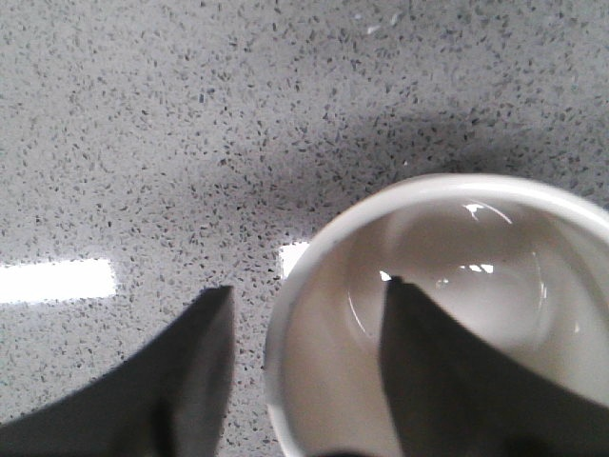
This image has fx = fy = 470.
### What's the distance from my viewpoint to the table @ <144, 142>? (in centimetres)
about 21.0 centimetres

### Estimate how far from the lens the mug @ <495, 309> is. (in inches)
about 7.2 inches

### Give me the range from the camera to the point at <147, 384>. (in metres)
about 0.075 metres

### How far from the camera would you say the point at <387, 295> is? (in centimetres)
about 11.8 centimetres

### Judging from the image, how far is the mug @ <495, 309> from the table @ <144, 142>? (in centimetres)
about 16.4 centimetres

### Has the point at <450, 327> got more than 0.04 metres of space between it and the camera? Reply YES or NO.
YES

